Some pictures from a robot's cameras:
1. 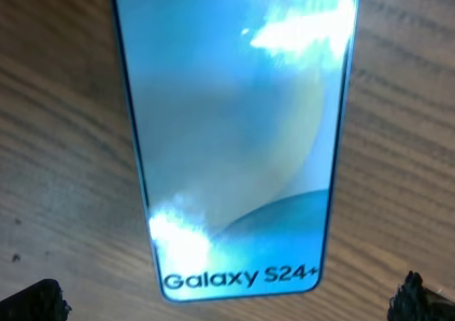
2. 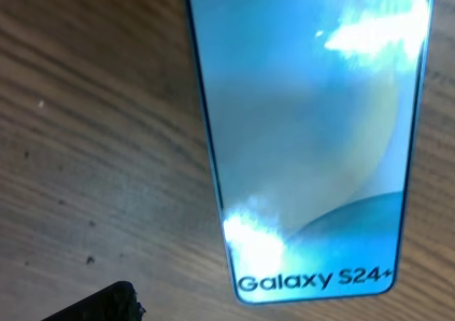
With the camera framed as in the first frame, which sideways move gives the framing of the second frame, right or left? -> Left
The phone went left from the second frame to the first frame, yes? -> Yes
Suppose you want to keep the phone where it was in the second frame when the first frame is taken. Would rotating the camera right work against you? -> Yes
